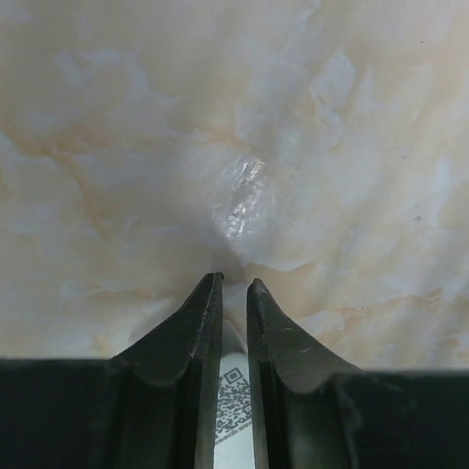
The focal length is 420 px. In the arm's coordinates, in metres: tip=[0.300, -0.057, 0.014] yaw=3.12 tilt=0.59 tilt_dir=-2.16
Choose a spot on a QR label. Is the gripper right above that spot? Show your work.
QR label: pixel (233, 420)
Where the gripper would land: (227, 282)
Gap right in the image: about -0.005 m
Gap up in the image: about -0.045 m
Image right, in the arm's axes = (cos(yaw), sin(yaw)) = (cos(3.12), sin(3.12)) = (-1.000, 0.022)
Image up, in the arm's axes = (-sin(yaw), cos(yaw)) = (-0.022, -1.000)
Move = gap right * image right + gap up * image up = -0.005 * (-1.000, 0.022) + (-0.045) * (-0.022, -1.000) = (0.006, 0.045) m
Target = tip + move = (0.300, -0.057) + (0.006, 0.045) = (0.306, -0.012) m
Length of the move = sqrt(0.006^2 + 0.045^2) = 0.045 m
Lined up (within 0.02 m)? 0.045 >= 0.02, so no
